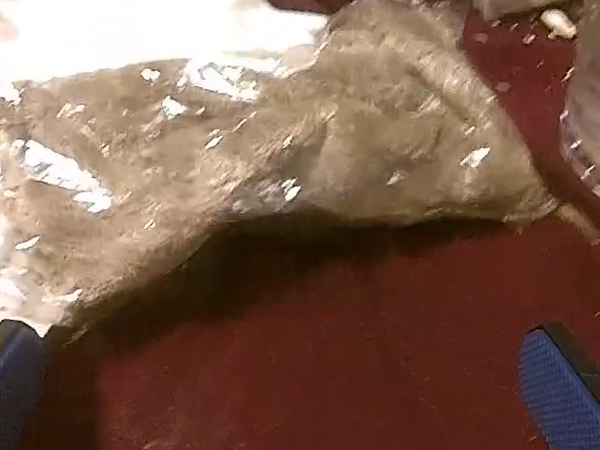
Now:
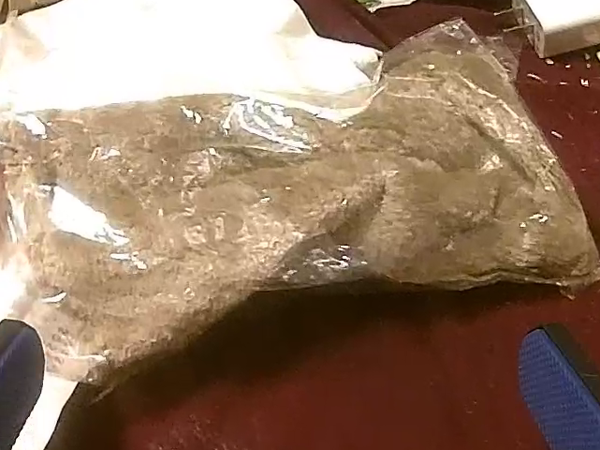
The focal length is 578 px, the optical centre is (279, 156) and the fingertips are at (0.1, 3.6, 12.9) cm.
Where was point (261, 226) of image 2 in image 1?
[212, 165]
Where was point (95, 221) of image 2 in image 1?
[63, 170]
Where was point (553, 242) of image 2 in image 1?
[495, 177]
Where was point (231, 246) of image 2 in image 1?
[185, 183]
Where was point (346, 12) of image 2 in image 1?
out of view
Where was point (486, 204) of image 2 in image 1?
[425, 143]
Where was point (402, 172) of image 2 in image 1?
[342, 112]
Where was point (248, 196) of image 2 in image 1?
[200, 140]
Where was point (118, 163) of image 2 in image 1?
[84, 120]
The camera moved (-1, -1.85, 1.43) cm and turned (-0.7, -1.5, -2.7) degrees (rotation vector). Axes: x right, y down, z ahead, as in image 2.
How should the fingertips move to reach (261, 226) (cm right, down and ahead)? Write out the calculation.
Match in image 1: (212, 165)
Lens distortion: small
Without the rotation = (212, 165) rotated by (0.7, 1.5, 2.7) degrees = (227, 155)
Parallax in y = 155 - 226 = -71 px
Pixels from centre = 155 - 156 = -1 px
Depth = (focal length * move down - pixels from centre * move ahead) / parallax = (578 * (-1.85) - (-1) * 1.43) / (-71) = (-1069.3 - (-1.43)) / (-71) = -1067.87 / (-71) = 15.0 cm
Right of the camera = (x - centre x) * depth / focal length = (261 - 279) * 15.0 / 578 = -0.5 cm
Down from the camera = (y - centre y) * depth / focal length = (226 - 156) * 15.0 / 578 = 1.8 cm
From the fingertips = (right, down, depth) - fingertips = (-0.5, 1.8, 15.0) - (0.1, 3.6, 12.9) = (-0.6, -1.8, 2.1) cm
Between the fingers? no
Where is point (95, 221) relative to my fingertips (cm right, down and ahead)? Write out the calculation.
Match in image 1: (63, 170)
Lens distortion: small
Without the rotation = (63, 170) rotated by (0.7, 1.5, 2.7) degrees = (80, 153)
Parallax in y = 153 - 221 = -68 px
Pixels from centre = 153 - 156 = -3 px
Depth = (focal length * move down - pixels from centre * move ahead) / parallax = (578 * (-1.85) - (-3) * 1.43) / (-68) = (-1069.3 - (-4.29)) / (-68) = -1065.01 / (-68) = 15.7 cm
Right of the camera: about -5.2 cm
Down from the camera: about 1.8 cm
From the fingertips = (right, down, depth) - fingertips = (-5.2, 1.8, 15.7) - (0.1, 3.6, 12.9) = (-5.3, -1.8, 2.8) cm
Between the fingers? no
